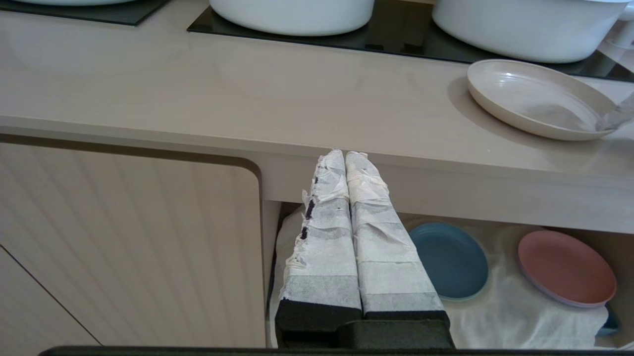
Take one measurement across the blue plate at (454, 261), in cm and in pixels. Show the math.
True size ≈ 18.5 cm
Opposite edges: (436, 223), (472, 296)
Apparent size = sqrt((472 - 436)^2 + (296 - 223)^2) = 81 px
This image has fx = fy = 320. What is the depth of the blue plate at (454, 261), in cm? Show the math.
Depth = focal length * true size / apparent size = 320 * 18.5 / 81 = 73.1 cm
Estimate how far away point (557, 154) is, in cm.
38.9
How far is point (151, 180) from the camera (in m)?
0.38
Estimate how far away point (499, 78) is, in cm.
51.7
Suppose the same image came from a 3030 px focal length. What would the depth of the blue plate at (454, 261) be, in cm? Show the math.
Depth = focal length * true size / apparent size = 3030 * 18.5 / 81 = 692.0 cm
